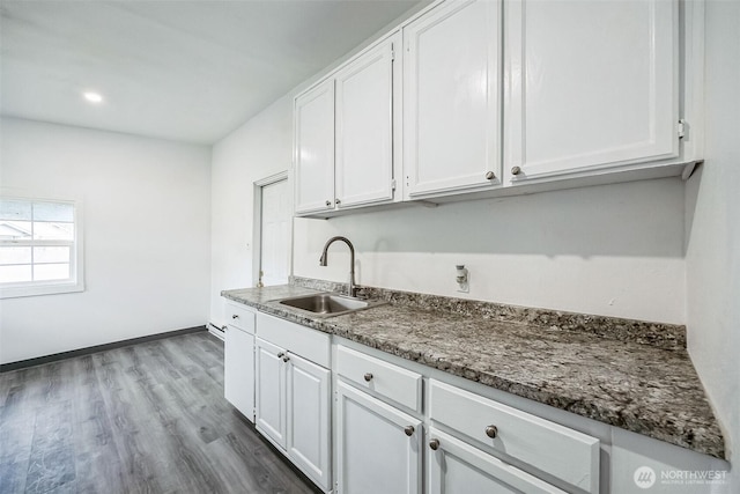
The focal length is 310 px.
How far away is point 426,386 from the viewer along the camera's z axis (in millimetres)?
1030

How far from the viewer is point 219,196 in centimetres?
421

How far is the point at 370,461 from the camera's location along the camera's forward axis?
4.02 ft

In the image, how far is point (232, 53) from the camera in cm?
227

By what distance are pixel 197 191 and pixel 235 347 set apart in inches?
118

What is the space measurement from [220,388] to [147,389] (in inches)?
24.9

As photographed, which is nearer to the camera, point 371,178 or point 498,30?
point 498,30

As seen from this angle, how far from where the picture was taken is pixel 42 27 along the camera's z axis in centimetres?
195

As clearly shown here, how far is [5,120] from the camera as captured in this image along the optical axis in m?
3.14

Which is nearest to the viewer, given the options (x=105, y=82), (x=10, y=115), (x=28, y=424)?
(x=28, y=424)

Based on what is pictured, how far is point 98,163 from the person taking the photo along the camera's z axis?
11.9 feet

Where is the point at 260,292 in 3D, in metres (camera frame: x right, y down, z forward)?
(-0.82, 0.34, 2.29)

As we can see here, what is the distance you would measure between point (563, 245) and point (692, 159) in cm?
52

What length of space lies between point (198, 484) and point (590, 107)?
2454mm

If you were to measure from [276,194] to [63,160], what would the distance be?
2489 millimetres

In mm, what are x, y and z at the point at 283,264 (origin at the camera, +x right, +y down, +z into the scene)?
(-862, 174, 3062)

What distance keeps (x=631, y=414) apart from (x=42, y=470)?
2.80 m

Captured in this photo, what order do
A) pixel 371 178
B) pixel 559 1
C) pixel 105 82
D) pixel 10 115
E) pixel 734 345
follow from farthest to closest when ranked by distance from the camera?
1. pixel 10 115
2. pixel 105 82
3. pixel 371 178
4. pixel 559 1
5. pixel 734 345

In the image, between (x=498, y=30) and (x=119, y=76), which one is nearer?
(x=498, y=30)

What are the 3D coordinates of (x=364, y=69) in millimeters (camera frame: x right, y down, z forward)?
(-28, -967, 1673)

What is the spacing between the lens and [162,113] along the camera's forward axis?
10.7ft

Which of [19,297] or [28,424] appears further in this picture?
[19,297]

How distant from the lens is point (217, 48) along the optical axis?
2199mm
